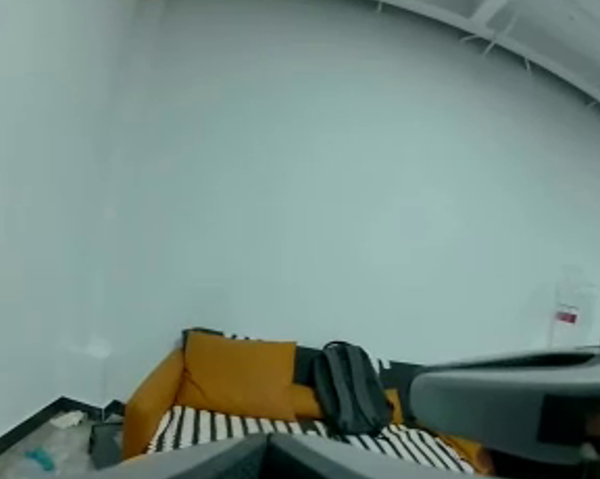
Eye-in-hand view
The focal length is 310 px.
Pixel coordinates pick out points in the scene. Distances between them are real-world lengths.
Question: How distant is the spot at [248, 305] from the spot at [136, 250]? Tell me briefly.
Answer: 66.8 centimetres

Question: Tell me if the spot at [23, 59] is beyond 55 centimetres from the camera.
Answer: yes

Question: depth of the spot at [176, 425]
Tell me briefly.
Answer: 98.3 centimetres from the camera.

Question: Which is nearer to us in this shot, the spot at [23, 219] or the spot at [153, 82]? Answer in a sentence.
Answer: That's the spot at [23, 219].

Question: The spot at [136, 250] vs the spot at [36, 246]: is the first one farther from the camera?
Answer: yes

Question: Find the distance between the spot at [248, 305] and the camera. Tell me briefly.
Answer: 156.0 centimetres.

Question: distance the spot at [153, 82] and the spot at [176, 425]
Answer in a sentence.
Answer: It comes to 178.0 centimetres.

